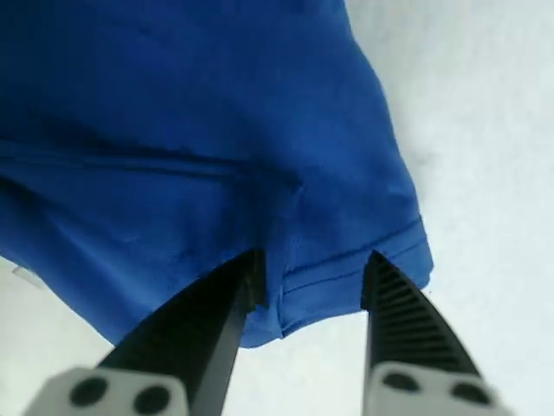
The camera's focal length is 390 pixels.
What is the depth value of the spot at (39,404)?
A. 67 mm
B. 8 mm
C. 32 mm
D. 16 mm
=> A.
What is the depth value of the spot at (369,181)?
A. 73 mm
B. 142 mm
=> B.
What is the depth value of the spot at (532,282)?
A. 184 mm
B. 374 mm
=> A.
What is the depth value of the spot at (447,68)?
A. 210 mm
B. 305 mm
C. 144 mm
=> C.
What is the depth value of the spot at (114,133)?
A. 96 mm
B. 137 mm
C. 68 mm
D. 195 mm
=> B.
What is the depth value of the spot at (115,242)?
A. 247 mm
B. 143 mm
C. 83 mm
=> B.
